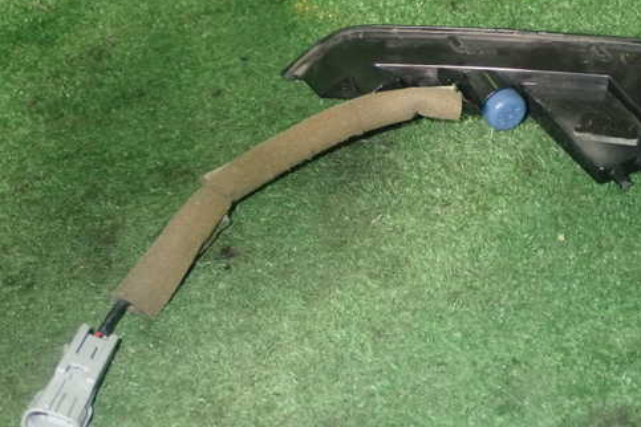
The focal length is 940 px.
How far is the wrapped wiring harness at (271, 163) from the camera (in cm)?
52.4
